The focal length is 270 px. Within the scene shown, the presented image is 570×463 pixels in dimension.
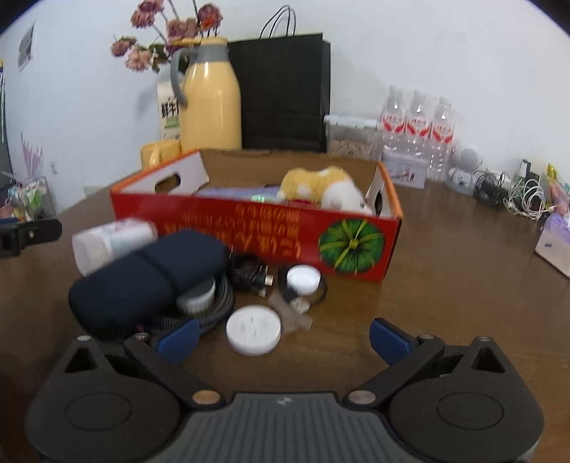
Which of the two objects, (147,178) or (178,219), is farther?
(147,178)

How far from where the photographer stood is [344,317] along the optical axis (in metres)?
0.213

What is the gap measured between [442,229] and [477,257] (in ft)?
0.254

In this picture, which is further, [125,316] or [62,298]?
[62,298]

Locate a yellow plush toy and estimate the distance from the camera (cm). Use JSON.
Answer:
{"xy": [321, 185], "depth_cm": 35.0}

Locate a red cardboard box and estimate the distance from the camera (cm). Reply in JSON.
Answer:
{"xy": [257, 235], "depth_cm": 25.2}

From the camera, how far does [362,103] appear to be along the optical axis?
57.6 cm

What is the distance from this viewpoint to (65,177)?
3.653 feet

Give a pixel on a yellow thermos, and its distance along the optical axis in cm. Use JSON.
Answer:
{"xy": [210, 96], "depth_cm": 44.9}

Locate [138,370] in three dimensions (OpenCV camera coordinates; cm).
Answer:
(-4.9, 3.7, 7.2)

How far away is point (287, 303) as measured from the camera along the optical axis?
0.214 metres

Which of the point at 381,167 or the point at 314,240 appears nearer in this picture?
the point at 314,240

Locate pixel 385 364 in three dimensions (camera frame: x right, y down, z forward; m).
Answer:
(0.073, 0.078, 0.173)

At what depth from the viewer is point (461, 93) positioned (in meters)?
0.463

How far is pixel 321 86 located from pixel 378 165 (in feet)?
0.841

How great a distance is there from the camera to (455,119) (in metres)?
0.501

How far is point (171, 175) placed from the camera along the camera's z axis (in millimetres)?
386

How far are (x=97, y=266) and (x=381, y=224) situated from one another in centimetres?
26.0

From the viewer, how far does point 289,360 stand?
0.584 feet

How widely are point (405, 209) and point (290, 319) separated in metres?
0.315

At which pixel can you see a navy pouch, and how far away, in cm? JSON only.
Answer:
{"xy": [143, 281], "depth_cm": 16.7}

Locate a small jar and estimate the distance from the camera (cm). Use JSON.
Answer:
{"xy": [303, 280], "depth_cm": 23.7}

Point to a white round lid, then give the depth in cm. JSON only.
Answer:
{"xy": [254, 331], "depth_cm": 18.8}
